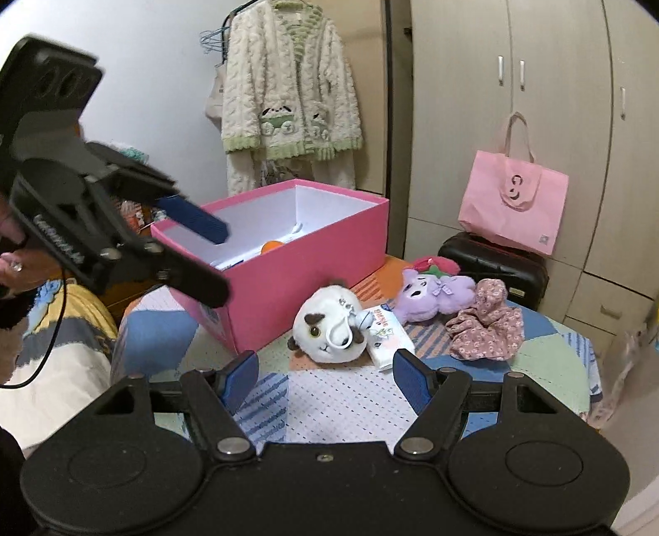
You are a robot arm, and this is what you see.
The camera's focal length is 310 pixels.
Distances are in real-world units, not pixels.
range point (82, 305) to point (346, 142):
1126 millimeters.
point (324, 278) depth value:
374 millimeters.
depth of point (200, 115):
1337 millimeters.
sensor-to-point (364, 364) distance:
304 millimeters.
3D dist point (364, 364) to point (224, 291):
198 millimeters.
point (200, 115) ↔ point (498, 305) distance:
1562 millimeters.
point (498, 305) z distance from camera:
291 millimeters.
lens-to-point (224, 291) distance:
149 millimeters.
